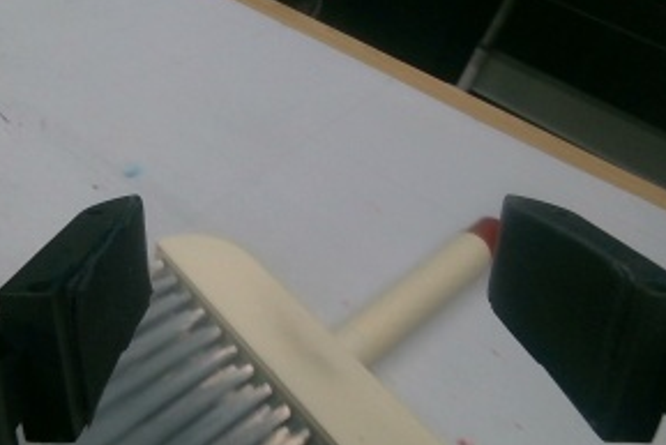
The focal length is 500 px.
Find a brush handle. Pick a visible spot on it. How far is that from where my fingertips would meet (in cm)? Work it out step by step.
Where the fingertips would meet: pixel (319, 250), depth: about 11.2 cm
Brush handle: pixel (374, 330), depth: about 22.7 cm
Ahead = object depth - fingertip depth = 22.7 - 11.2 = 11.5 cm
Right of the fingertips: about 3.4 cm
Down from the fingertips: about 4.5 cm
Straight-line distance = sqrt(ahead^2 + right^2 + down^2) = sqrt(11.5^2 + 3.4^2 + 4.5^2) = 12.8 cm
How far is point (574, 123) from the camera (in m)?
1.54
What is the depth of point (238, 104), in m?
0.35
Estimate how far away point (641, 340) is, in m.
0.07
